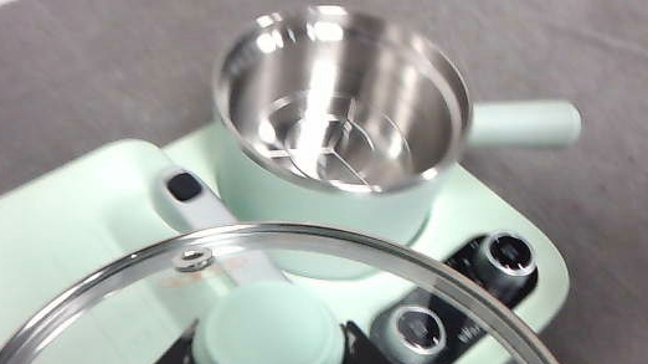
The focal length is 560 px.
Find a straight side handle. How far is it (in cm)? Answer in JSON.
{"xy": [520, 124], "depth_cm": 37.0}
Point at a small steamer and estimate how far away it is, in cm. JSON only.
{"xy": [343, 117], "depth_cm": 40.6}
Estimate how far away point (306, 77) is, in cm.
39.0
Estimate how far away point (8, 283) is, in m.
0.313
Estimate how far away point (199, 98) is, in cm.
53.4
